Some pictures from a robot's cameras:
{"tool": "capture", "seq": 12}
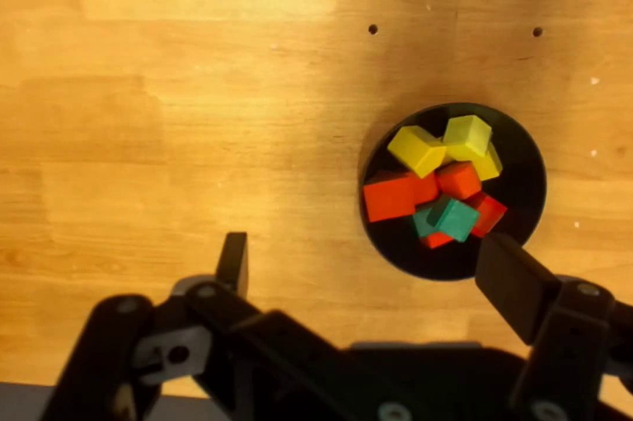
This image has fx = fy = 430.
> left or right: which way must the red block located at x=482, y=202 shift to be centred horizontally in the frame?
left
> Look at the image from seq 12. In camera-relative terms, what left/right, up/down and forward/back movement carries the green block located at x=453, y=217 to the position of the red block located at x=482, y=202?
3.3 centimetres right, then 1.4 centimetres up, then 1.2 centimetres forward
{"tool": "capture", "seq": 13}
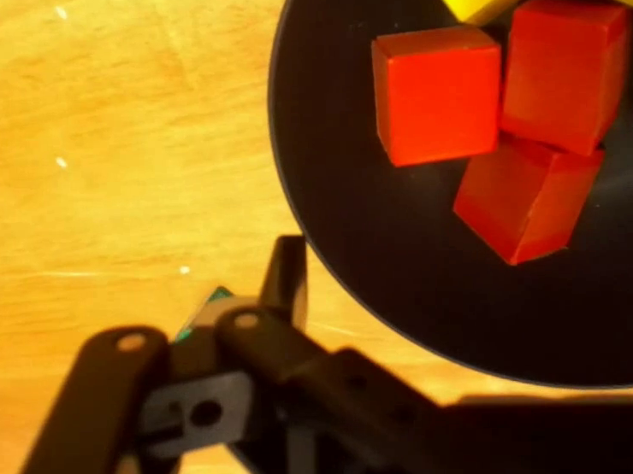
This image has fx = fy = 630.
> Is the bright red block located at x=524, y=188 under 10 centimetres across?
yes
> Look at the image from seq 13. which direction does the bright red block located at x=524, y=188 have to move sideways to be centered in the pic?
left
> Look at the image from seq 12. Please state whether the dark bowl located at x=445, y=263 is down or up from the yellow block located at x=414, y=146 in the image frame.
down
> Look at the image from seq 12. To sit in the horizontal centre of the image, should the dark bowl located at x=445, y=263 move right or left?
left
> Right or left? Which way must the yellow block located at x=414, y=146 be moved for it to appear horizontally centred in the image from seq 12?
left
